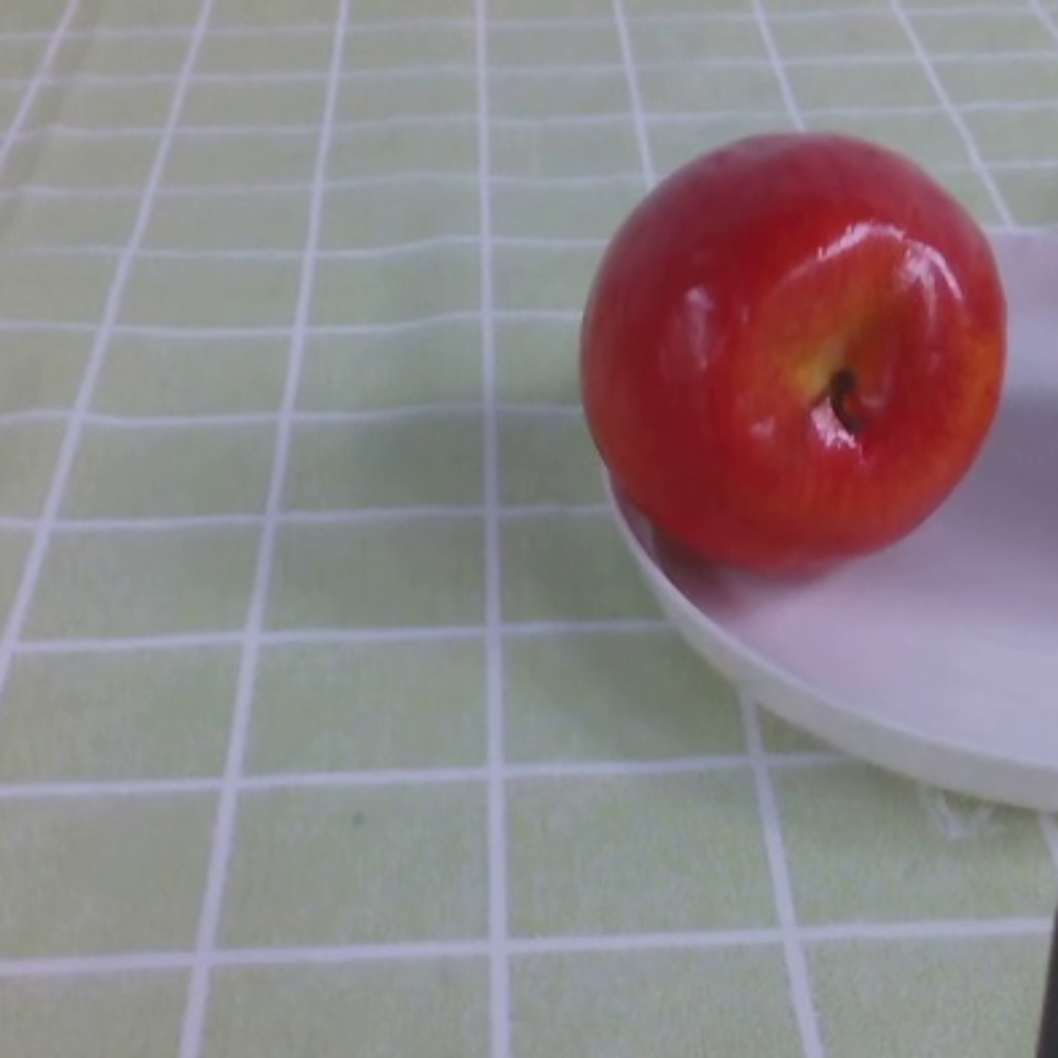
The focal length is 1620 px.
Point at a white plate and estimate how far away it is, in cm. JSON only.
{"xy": [1053, 651], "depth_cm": 31.4}
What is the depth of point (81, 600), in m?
0.332
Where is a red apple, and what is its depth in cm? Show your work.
Location: (796, 334)
Opposite edges: (793, 135), (793, 570)
Apparent size = 570 - 135 = 435 px
True size ≈ 7.8 cm
Distance from the camera = focal length × true size / apparent size = 1620 × 7.8 / 435 = 29.0 cm
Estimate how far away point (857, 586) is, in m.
0.328
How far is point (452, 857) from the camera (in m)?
0.281
